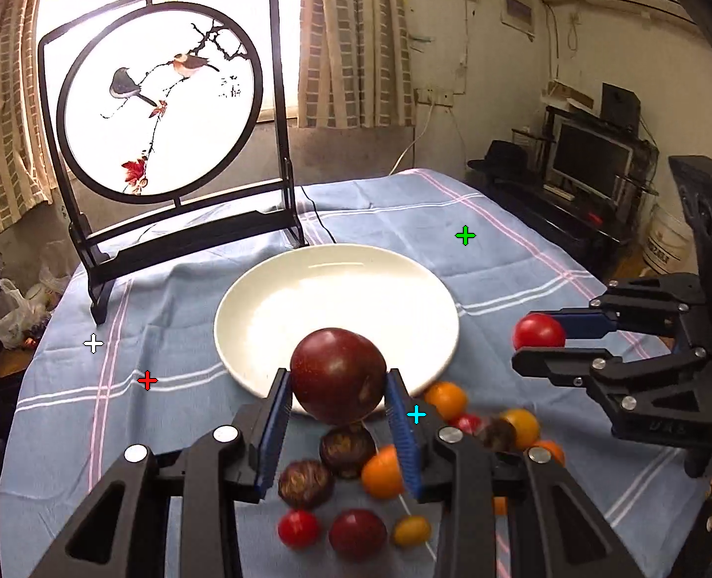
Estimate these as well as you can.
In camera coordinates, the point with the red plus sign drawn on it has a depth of 10.0 inches.
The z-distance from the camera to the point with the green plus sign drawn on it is 20.2 inches.
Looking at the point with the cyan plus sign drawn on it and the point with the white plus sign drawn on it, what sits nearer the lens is the point with the cyan plus sign drawn on it.
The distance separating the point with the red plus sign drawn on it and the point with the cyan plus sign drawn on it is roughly 11.6 inches.
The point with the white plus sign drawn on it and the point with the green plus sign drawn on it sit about 24.3 inches from each other.
